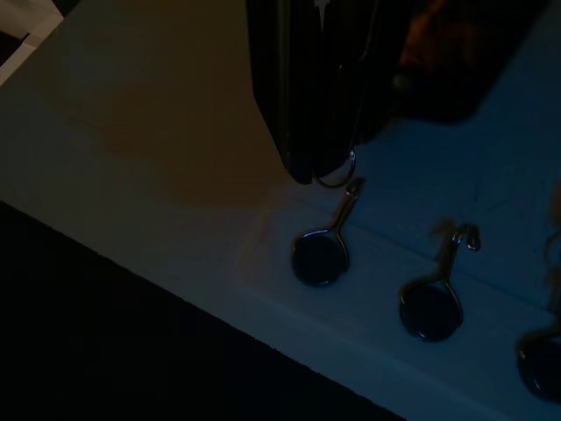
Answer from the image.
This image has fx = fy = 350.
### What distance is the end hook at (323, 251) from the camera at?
127 millimeters from the camera.

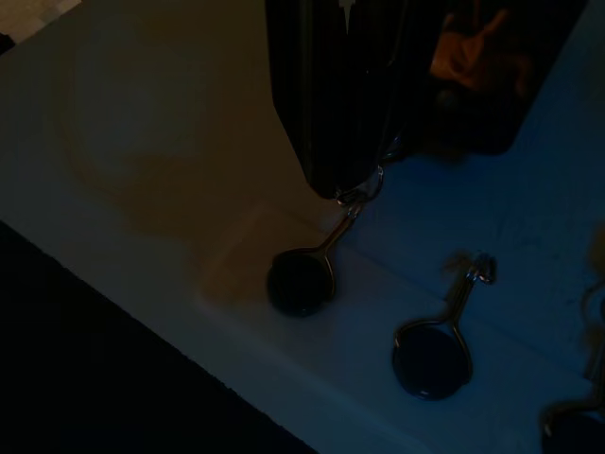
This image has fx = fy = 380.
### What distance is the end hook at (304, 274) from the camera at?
111 millimeters from the camera.

